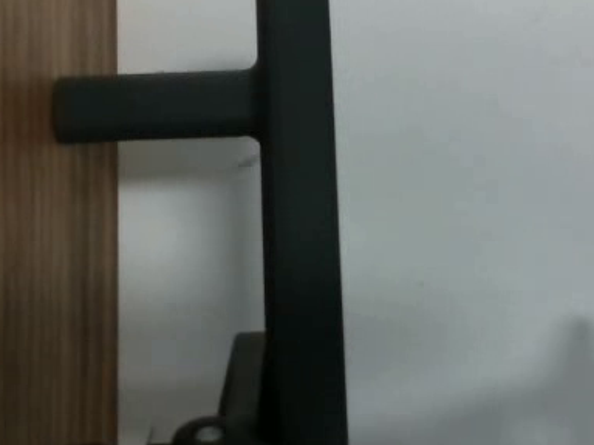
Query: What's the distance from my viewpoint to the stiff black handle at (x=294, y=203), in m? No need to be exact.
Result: ~0.17 metres
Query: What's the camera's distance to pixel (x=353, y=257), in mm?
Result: ~244 millimetres
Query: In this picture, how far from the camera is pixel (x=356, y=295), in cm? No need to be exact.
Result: ~24 centimetres
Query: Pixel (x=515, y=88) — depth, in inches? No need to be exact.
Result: ~10 inches
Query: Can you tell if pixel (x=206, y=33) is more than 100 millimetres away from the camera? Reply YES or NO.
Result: YES
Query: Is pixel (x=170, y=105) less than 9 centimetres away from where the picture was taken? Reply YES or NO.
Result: NO
